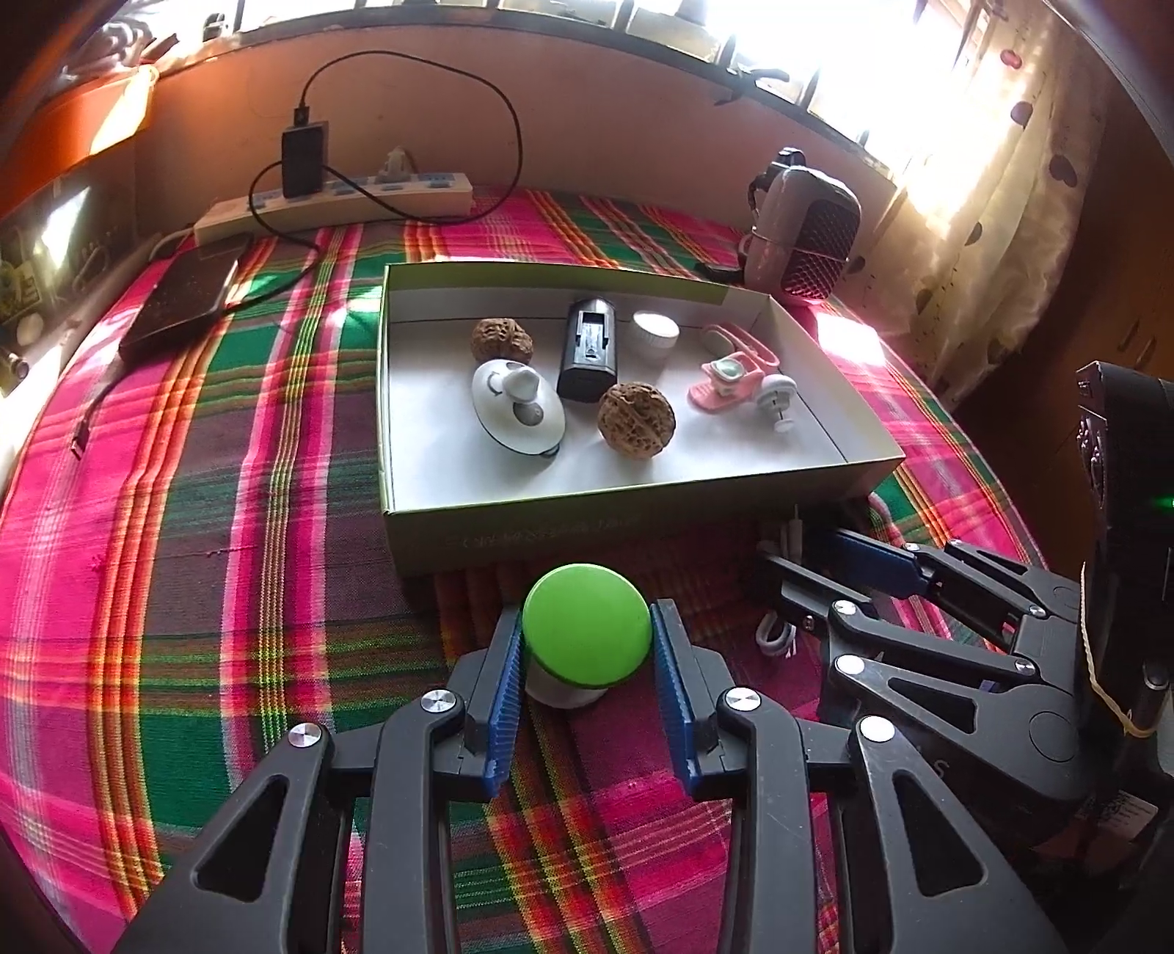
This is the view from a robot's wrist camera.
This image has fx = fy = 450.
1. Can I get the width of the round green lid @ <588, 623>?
3.2 cm
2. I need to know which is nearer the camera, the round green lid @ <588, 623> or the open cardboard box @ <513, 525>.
the round green lid
